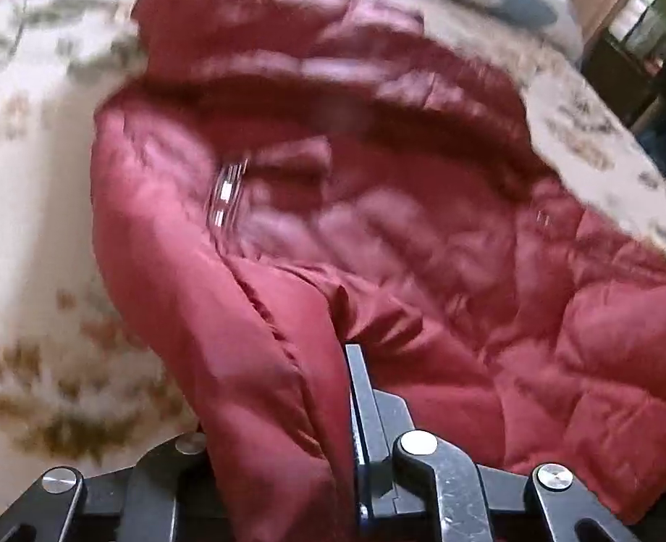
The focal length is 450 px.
Point [84, 259] has a depth from the camera of 252 millimeters.
The camera sees point [366, 463] at a depth of 80 millimeters.
Point [565, 62] is at a depth of 1124 millimeters.
